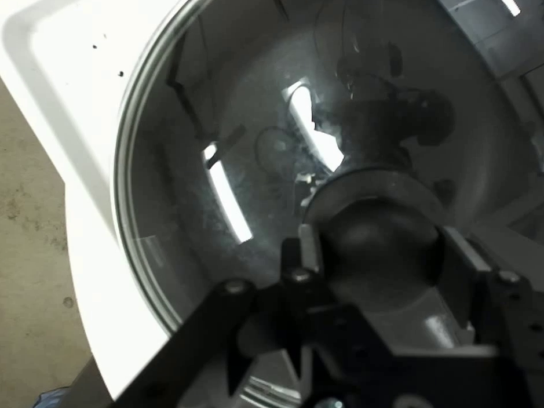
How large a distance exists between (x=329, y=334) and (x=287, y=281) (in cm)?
3.2

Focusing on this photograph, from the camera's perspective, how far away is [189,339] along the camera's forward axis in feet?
0.324

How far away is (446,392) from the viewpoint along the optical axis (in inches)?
3.29

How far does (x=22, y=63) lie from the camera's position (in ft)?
1.050

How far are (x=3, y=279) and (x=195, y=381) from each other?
4.892ft

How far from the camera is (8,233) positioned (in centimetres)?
127.9

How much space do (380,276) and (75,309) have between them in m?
1.375

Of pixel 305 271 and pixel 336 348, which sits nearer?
pixel 336 348

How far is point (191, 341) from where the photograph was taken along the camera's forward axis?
98 millimetres

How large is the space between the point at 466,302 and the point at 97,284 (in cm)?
35.2

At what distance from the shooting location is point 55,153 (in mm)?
341

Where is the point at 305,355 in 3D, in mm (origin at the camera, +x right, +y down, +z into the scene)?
(8, 37, 103)

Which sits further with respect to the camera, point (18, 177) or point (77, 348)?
point (77, 348)

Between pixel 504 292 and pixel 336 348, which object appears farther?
pixel 504 292

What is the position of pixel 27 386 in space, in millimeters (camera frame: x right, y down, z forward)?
(-805, 603, 1455)

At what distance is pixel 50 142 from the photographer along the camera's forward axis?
13.26 inches

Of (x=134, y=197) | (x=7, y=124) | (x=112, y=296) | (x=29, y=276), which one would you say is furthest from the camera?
(x=29, y=276)

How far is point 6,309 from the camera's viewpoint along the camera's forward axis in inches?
53.89

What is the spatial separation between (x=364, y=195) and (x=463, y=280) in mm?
49

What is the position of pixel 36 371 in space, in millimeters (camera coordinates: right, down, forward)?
(-764, 546, 1431)

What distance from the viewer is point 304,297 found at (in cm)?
11.5

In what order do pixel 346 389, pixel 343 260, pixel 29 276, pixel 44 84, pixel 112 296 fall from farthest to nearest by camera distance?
pixel 29 276, pixel 112 296, pixel 44 84, pixel 343 260, pixel 346 389

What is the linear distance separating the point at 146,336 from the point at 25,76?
24.6 cm
